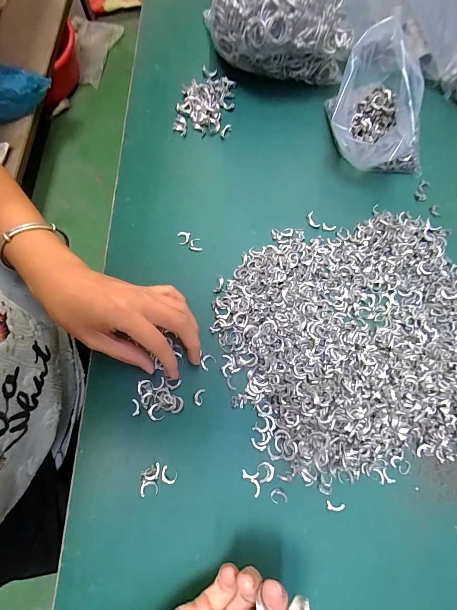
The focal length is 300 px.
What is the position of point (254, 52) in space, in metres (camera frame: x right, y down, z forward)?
(0.028, -0.270, 0.331)

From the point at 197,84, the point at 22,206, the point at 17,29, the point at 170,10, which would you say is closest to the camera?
the point at 22,206

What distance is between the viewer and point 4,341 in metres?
0.21

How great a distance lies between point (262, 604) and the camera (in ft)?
0.58

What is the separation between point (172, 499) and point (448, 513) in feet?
0.76

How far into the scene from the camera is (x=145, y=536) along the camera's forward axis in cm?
24.2

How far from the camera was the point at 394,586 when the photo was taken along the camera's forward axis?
0.794 ft

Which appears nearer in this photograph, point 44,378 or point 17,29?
point 44,378

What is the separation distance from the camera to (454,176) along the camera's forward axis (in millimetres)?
360

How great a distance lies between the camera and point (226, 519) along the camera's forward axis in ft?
0.81

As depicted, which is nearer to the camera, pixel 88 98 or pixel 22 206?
pixel 22 206

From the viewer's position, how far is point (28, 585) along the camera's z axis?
847mm

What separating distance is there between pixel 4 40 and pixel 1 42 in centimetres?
1.2

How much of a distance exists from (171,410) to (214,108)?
13.66 inches

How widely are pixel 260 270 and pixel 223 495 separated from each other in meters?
0.21

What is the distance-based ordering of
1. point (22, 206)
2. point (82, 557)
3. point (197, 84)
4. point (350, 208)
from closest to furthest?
point (82, 557) < point (22, 206) < point (350, 208) < point (197, 84)

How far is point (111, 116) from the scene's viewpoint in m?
1.18

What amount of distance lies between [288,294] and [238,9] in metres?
0.28

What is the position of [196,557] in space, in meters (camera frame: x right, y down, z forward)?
(-0.025, 0.200, 0.236)

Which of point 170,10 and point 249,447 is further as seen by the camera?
point 170,10

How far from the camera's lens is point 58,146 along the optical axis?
1.26m

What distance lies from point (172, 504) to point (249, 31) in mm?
451

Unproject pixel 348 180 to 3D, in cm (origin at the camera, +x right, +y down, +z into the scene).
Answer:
(13.6, -14.0, 35.2)
